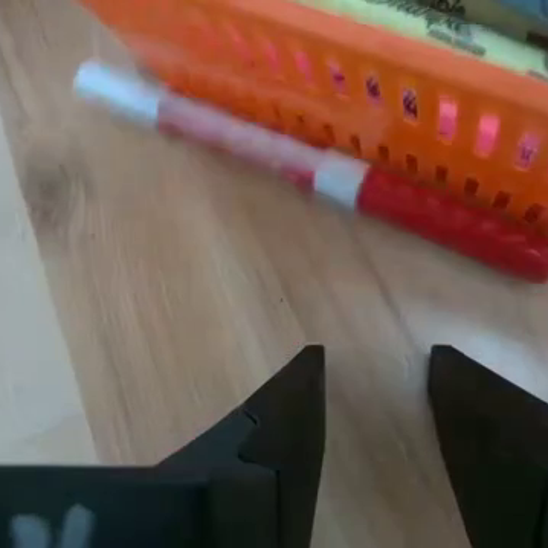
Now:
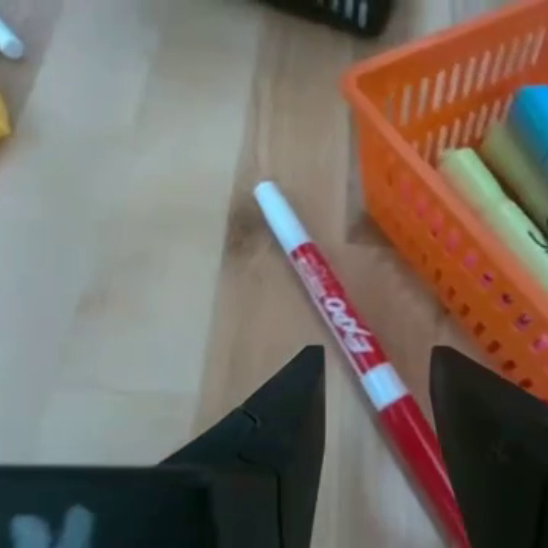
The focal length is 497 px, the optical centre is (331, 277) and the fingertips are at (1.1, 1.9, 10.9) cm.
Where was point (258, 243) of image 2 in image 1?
[71, 199]
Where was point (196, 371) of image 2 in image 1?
[71, 389]
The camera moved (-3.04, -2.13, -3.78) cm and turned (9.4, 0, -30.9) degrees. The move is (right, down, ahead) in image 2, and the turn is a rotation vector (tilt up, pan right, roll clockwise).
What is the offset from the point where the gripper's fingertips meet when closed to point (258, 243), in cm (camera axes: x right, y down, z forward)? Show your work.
In image 1: (71, 199)
Lens distortion: small
With the camera's turn undone = (71, 199) rotated by (-9.4, 0, 30.9) degrees = (133, 159)
Parallax in x = 133 - 258 = -125 px
Pixels from centre = 133 - 331 = -198 px
Depth = (focal length · move right - pixels from centre · move ahead) / parallax = (497 · (-3.04) - (-198) · (-3.78)) / (-125) = (-1510.88 - 748.44) / (-125) = -2259.32 / (-125) = 18.1 cm
Right of the camera = (x - centre x) · depth / focal length = (258 - 331) · 18.1 / 497 = -2.7 cm
Down from the camera = (y - centre y) · depth / focal length = (243 - 277) · 18.1 / 497 = -1.2 cm
From the fingertips = (right, down, depth) - fingertips = (-2.7, -1.2, 18.1) - (1.1, 1.9, 10.9) = (-3.8, -3.1, 7.2) cm
Between the fingers? no
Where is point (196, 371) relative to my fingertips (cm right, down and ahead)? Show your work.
In image 1: (71, 389)
Lens distortion: small
With the camera's turn undone = (71, 389) rotated by (-9.4, 0, 30.9) degrees = (21, 317)
Parallax in x = 21 - 196 = -175 px
Pixels from centre = 21 - 331 = -310 px
Depth = (focal length · move right - pixels from centre · move ahead) / parallax = (497 · (-3.04) - (-310) · (-3.78)) / (-175) = (-1510.88 - 1171.8) / (-175) = -2682.68 / (-175) = 15.3 cm
Right of the camera = (x - centre x) · depth / focal length = (196 - 331) · 15.3 / 497 = -4.2 cm
Down from the camera = (y - centre y) · depth / focal length = (371 - 277) · 15.3 / 497 = 2.9 cm
From the fingertips = (right, down, depth) - fingertips = (-4.2, 2.9, 15.3) - (1.1, 1.9, 10.9) = (-5.3, 1.0, 4.4) cm
Between the fingers? no
